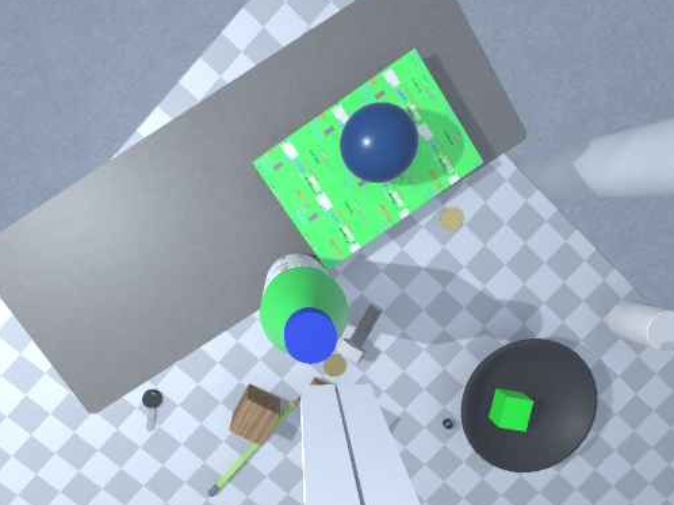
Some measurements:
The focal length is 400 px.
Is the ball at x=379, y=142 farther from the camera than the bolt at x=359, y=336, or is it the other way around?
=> bolt
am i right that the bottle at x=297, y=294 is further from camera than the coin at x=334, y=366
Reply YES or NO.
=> NO
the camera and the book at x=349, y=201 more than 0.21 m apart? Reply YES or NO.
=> YES
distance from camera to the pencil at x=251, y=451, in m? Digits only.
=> 0.419
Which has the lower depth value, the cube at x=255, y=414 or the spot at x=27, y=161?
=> cube at x=255, y=414
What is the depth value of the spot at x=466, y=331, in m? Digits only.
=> 0.449
